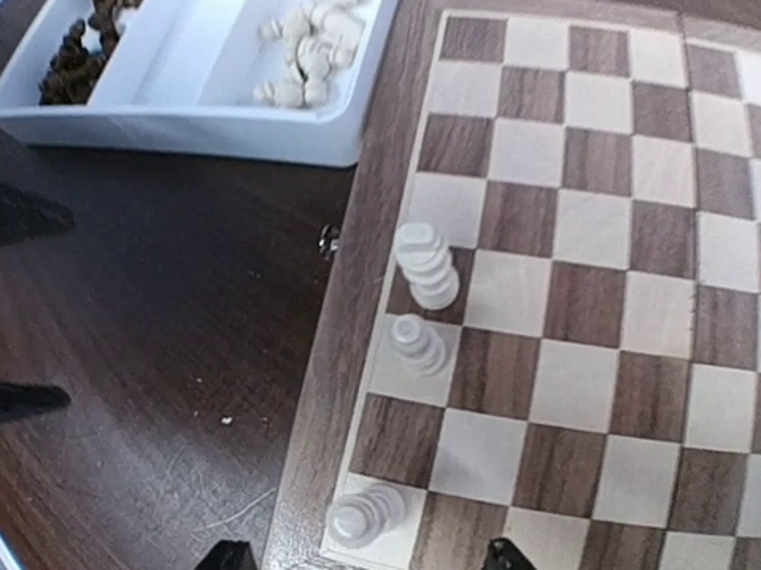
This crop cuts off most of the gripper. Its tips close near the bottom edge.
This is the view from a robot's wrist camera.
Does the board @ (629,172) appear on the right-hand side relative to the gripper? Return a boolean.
true

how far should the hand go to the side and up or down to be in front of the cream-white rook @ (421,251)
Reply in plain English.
Needs 1.8 cm to the right and 3.2 cm up to point at the cream-white rook @ (421,251).

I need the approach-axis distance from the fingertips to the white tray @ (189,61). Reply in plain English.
Approximately 27.3 cm.

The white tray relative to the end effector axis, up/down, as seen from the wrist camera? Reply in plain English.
A correction of 8.9 cm up.

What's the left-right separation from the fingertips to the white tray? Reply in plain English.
It comes to 10.5 cm to the left.

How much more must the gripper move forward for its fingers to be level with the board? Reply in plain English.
13.5 cm ahead.

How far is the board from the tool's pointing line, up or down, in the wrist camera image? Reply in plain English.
A correction of 4.8 cm up.

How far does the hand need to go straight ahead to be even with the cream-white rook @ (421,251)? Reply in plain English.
8.4 cm forward.

